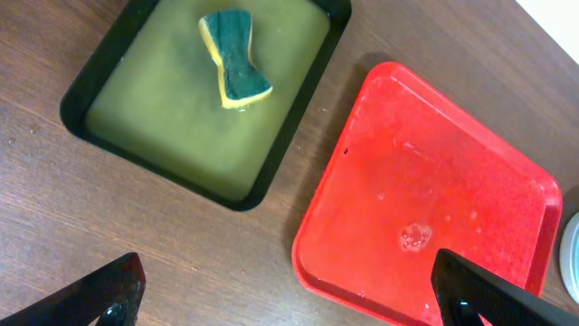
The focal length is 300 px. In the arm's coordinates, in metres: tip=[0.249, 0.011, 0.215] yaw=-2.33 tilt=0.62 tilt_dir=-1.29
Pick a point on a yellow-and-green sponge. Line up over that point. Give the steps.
Yellow-and-green sponge: at (226, 26)
Spot straight below the gripper: (216, 209)
Gap right in the picture ≈ 0.002 m
Gap up in the picture ≈ 0.184 m
Picture right, in the arm's axes = (cos(yaw), sin(yaw)) = (cos(-2.33), sin(-2.33)) = (-0.688, -0.725)
Picture up, in the arm's axes = (-sin(yaw), cos(yaw)) = (0.725, -0.688)
Move = gap right × picture right + gap up × picture up = 0.002 × (-0.688, -0.725) + 0.184 × (0.725, -0.688) = (0.132, -0.128) m
Target = tip + move = (0.249, 0.011) + (0.132, -0.128) = (0.381, -0.117) m
Distance to move = √(0.132² + (-0.128)²) = 0.184 m
Lined up before moving (within 0.02 m)? 0.184 ≥ 0.02, so no
